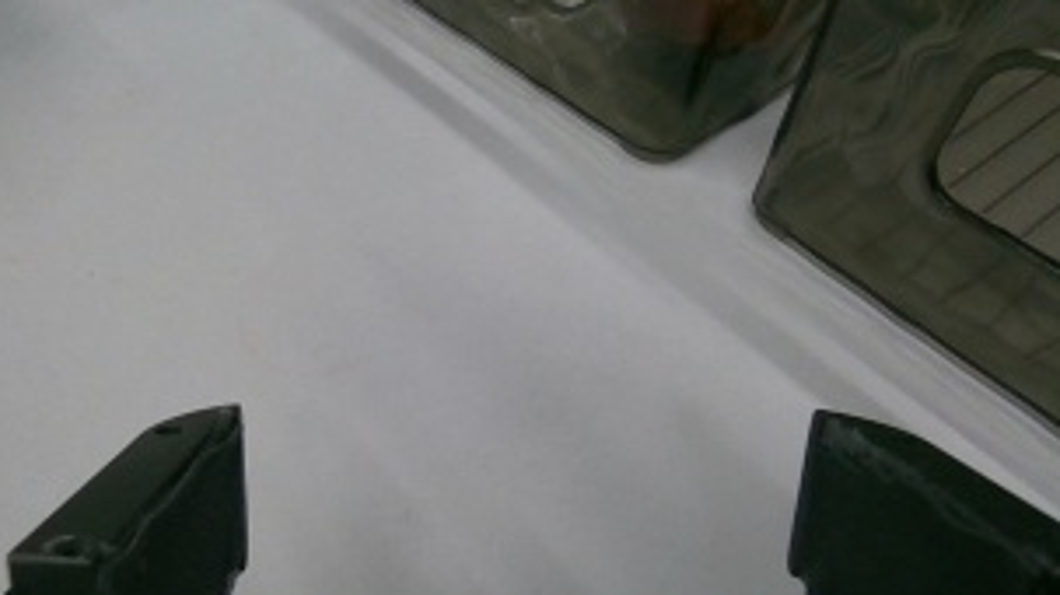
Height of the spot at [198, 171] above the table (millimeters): 0
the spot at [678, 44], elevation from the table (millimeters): 32
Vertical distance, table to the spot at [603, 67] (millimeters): 19
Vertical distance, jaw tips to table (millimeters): 38
